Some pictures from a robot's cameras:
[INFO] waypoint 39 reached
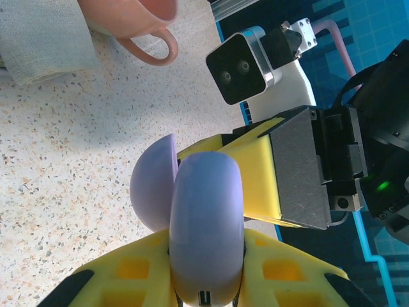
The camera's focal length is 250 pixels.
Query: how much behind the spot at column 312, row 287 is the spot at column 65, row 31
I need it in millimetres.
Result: 116 mm.
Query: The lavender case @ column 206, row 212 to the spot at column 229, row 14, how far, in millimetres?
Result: 757 mm.
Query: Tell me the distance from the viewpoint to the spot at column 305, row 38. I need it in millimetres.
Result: 164 mm.
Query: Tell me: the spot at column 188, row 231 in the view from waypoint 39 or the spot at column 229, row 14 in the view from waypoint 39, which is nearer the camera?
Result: The spot at column 188, row 231 in the view from waypoint 39.
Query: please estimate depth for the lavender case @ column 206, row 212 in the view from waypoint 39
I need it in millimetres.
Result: 62 mm.
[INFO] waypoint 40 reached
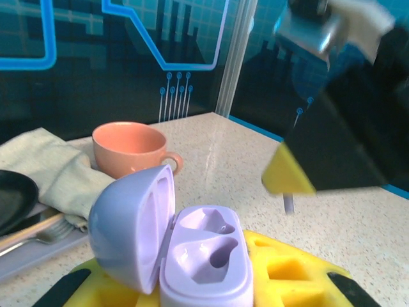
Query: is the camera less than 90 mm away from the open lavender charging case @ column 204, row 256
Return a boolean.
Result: True
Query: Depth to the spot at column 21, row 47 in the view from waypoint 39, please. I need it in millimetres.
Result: 142 mm.
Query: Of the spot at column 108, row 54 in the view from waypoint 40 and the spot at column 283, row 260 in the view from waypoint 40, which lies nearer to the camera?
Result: The spot at column 283, row 260 in the view from waypoint 40.
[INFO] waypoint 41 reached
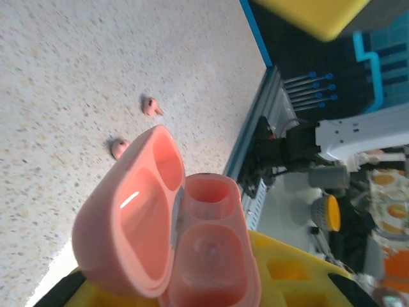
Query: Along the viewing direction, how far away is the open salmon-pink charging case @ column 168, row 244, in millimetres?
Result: 64 mm.
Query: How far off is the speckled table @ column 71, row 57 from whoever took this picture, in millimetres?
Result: 244 mm.
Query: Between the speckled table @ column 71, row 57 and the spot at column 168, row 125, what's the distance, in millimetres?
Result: 142 mm.
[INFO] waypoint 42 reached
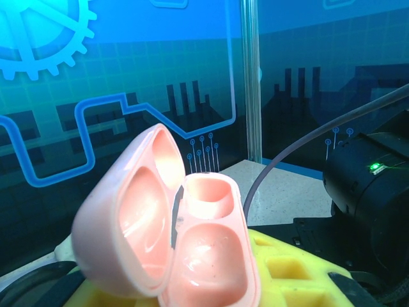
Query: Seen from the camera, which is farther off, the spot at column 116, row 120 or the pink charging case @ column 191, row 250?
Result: The spot at column 116, row 120.
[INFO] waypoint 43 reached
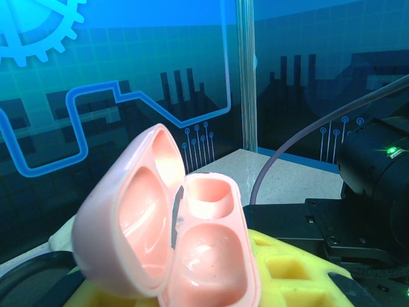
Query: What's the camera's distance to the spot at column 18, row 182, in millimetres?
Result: 469 mm.
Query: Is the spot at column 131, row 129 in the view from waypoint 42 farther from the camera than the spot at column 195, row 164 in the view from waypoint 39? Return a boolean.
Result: True
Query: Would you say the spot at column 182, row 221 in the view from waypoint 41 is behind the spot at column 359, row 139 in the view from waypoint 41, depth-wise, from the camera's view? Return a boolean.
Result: False
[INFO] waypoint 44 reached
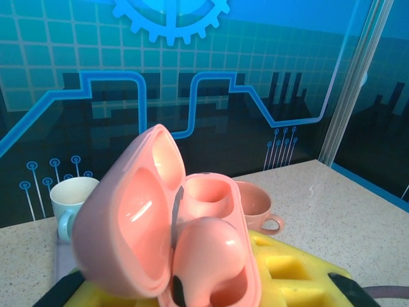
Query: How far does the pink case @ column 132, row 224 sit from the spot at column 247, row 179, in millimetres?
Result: 679 mm.
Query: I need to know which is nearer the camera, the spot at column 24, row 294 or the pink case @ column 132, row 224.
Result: The pink case @ column 132, row 224.
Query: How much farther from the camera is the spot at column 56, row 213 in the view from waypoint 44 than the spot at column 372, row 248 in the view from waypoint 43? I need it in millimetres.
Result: 278 mm.
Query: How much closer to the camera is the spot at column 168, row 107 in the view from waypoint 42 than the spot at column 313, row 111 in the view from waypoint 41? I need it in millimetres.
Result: 124 mm.
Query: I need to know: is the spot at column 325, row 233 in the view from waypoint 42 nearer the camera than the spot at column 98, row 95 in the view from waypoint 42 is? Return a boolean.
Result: True
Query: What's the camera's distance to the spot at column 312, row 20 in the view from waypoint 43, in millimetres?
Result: 641 mm.
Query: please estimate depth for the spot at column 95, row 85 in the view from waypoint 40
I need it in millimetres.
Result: 509 mm.
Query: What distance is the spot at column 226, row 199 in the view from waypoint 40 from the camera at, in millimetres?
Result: 434 mm.
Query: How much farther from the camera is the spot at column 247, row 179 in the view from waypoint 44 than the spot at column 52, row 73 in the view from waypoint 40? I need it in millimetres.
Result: 277 mm.
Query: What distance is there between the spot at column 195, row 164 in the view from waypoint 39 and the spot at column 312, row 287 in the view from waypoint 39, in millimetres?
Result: 41 mm.
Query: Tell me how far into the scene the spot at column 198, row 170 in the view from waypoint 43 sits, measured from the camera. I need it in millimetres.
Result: 755 mm.
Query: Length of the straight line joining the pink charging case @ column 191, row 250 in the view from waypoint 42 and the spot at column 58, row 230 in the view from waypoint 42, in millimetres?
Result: 576 mm.
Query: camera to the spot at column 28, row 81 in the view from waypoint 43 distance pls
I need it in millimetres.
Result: 448 mm.
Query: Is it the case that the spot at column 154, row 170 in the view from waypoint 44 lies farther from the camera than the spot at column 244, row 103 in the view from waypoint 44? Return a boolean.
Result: False
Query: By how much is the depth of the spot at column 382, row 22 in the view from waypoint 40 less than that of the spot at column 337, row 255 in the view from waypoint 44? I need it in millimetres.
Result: 371 mm.
